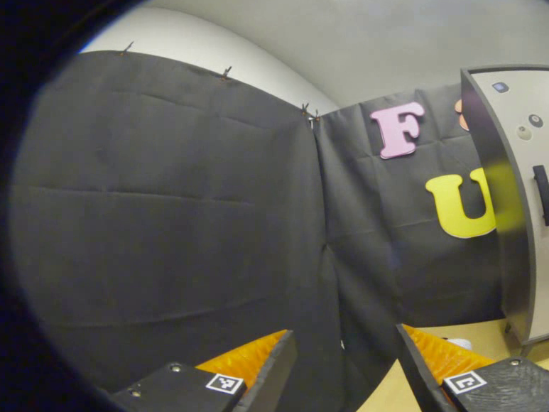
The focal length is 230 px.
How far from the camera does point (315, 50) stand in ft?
6.001

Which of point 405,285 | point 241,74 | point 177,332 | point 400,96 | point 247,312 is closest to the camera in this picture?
point 177,332

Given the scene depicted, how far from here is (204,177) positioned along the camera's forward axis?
2.486 ft

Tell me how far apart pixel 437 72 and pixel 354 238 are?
250.2cm

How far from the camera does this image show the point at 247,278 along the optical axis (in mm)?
742

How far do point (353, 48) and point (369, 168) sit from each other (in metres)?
1.806

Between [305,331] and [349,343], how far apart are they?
0.360 metres

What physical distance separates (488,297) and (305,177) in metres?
1.095

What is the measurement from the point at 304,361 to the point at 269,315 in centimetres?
29.3

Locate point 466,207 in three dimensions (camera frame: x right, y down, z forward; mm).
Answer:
(784, -1, 694)

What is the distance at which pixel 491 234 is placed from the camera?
58.8 cm

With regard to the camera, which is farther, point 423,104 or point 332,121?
point 332,121

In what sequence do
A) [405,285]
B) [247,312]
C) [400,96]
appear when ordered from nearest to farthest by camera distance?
[247,312]
[405,285]
[400,96]

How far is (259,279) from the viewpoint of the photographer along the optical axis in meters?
0.769

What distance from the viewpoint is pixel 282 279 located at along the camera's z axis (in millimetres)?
827

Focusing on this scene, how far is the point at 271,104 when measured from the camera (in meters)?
1.125

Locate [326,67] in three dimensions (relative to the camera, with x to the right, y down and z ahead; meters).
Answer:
(0.433, -1.787, 2.079)

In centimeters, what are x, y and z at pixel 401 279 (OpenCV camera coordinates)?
(54.3, 37.5, 83.4)

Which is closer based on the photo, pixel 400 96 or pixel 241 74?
pixel 400 96

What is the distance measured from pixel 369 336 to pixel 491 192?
92.8 centimetres

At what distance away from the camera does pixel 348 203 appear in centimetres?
105.5

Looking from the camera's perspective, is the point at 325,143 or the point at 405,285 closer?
the point at 405,285

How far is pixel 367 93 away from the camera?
2.427 meters
